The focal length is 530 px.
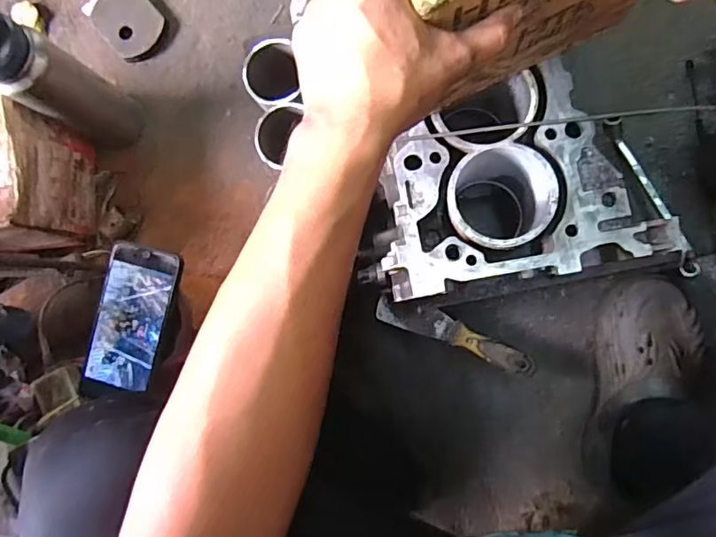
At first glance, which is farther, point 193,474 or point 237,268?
point 237,268

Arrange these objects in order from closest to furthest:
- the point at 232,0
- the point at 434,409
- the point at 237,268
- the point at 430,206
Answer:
the point at 237,268
the point at 430,206
the point at 434,409
the point at 232,0

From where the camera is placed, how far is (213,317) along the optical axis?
0.935 feet

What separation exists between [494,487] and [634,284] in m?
0.313

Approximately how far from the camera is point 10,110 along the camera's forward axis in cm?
62.2

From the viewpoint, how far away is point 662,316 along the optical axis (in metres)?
0.610

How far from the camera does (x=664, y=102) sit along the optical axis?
2.239ft

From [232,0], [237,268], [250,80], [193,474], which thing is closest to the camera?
[193,474]

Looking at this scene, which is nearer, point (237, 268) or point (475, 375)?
point (237, 268)

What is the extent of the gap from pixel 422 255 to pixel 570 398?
372 mm

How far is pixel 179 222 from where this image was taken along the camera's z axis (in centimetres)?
79.5

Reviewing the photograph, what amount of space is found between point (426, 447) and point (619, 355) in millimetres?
262

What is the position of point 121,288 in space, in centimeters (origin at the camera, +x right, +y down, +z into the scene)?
(-24.1, 2.0, 54.5)

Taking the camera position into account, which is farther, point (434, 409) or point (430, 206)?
point (434, 409)

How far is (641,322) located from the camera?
0.614 metres

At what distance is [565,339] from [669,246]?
0.284 m

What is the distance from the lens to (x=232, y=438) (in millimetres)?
248

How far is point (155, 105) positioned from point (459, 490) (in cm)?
67.4

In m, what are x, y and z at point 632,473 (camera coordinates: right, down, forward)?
(0.313, 0.234, 0.610)

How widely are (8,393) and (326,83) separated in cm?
67.8

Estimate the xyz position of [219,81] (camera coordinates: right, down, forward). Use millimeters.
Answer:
(-201, -272, 774)

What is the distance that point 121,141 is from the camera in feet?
2.447

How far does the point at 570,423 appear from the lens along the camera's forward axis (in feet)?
2.253
